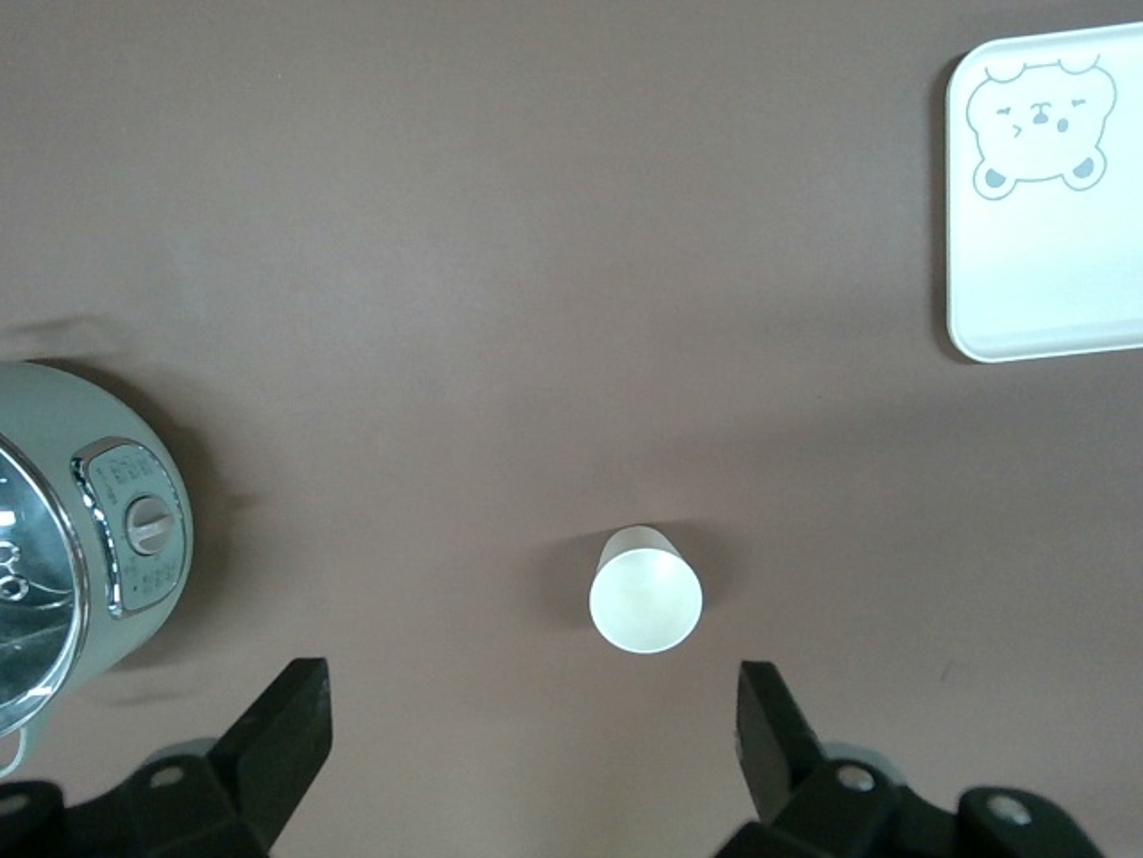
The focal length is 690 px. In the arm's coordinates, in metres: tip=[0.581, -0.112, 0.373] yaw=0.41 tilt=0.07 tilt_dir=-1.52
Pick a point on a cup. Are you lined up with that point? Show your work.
Cup: at (645, 599)
Going straight down, the gripper lands at: (576, 441)
Error right in the picture ≈ 0.046 m
Error up in the picture ≈ -0.094 m
Picture right, in the arm's axes = (cos(yaw), sin(yaw)) = (cos(0.41), sin(0.41)) = (0.917, 0.399)
Picture up, in the arm's axes = (-sin(yaw), cos(yaw)) = (-0.399, 0.917)
Move = error right · picture right + error up · picture up = 0.046 · (0.917, 0.399) + (-0.094) · (-0.399, 0.917) = (0.080, -0.068) m
New position = tip + move = (0.581, -0.112) + (0.080, -0.068) = (0.661, -0.180) m
Length of the move = √(0.080² + (-0.068)²) = 0.105 m
Lined up (within 0.02 m)? 0.105 ≥ 0.02, so no
